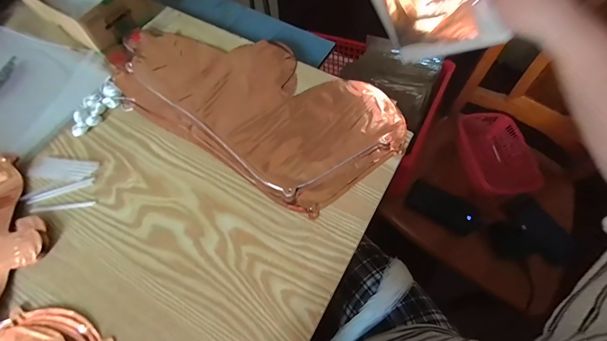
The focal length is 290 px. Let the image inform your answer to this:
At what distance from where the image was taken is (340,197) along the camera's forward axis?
384mm

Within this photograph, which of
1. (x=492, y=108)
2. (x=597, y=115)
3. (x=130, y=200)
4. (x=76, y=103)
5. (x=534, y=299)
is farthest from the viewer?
(x=492, y=108)

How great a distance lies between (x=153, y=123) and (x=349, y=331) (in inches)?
17.93

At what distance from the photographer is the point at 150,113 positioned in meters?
0.45

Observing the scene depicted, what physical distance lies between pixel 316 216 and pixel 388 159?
129 millimetres

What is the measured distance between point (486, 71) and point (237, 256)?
0.78 m

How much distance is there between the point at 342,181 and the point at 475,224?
470 millimetres

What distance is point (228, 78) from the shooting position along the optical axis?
0.47 meters

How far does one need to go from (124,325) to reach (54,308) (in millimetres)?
88

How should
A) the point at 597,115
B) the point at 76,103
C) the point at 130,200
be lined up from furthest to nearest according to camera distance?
the point at 76,103, the point at 130,200, the point at 597,115

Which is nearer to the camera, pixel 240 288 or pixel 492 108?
pixel 240 288

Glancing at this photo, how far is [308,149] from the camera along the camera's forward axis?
1.348ft

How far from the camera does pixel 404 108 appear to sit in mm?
692

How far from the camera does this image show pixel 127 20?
0.52 meters

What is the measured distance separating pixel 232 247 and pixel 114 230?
157 mm

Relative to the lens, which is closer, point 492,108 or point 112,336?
point 112,336

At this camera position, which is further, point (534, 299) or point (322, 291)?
point (534, 299)

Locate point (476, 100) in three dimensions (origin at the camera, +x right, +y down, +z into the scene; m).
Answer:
(0.483, -0.196, 0.820)

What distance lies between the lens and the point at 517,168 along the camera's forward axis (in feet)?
2.55

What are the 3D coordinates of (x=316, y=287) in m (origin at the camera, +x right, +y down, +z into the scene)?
(0.015, 0.134, 0.336)

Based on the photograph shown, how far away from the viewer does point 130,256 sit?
363 millimetres

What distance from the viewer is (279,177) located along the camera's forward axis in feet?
1.30

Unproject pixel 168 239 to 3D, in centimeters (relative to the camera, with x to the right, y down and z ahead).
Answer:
(-17.0, 8.7, 36.8)
